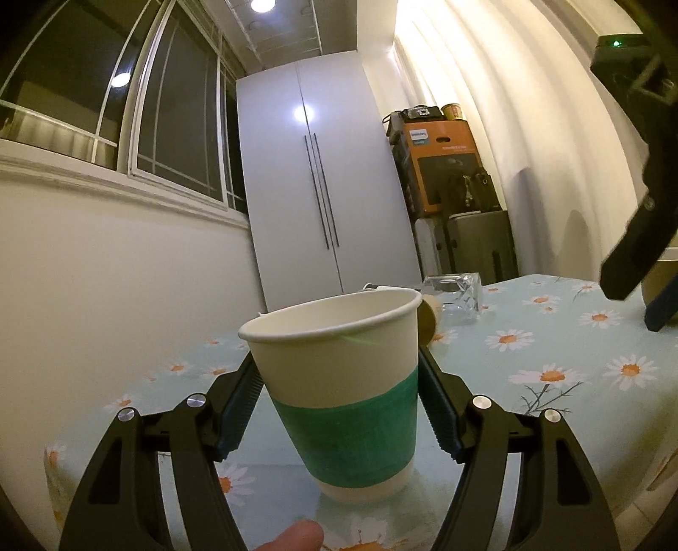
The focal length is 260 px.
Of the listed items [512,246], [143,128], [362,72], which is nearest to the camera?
[143,128]

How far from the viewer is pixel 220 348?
0.47 meters

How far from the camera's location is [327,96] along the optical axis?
1.50 meters

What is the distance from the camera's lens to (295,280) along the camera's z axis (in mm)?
1619

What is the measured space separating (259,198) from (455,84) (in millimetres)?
1447

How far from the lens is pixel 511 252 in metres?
1.03

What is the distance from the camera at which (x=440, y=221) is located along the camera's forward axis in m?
1.26

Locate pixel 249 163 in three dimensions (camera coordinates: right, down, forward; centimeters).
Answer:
(-61.6, -81.3, 156.9)

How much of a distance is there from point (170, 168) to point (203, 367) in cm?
99.6

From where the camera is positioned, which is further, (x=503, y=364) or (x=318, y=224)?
(x=318, y=224)

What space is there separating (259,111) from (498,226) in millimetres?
1710

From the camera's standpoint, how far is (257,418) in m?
0.20

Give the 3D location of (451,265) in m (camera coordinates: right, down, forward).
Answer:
(0.534, -0.091, 1.188)

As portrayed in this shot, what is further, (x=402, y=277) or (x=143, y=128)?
(x=402, y=277)

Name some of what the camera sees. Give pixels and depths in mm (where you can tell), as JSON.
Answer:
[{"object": "daisy tablecloth", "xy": [551, 339], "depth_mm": 203}, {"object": "green band", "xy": [351, 443]}]

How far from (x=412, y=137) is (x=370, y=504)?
1.50m

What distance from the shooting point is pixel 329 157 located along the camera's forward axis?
1543 millimetres

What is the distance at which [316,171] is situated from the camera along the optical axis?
5.096 feet
